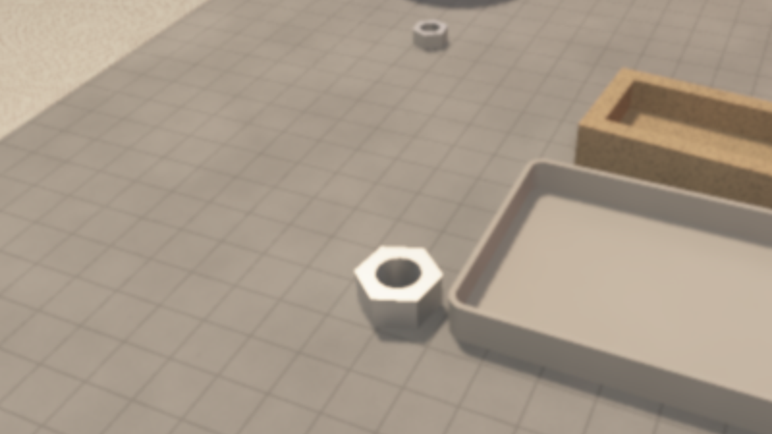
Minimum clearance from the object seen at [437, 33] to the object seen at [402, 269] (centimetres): 17.3
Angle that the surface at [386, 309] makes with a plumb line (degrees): 1
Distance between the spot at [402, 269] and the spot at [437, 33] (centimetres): 18.0
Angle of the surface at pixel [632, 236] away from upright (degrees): 90
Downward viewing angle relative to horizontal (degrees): 38
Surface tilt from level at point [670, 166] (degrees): 90
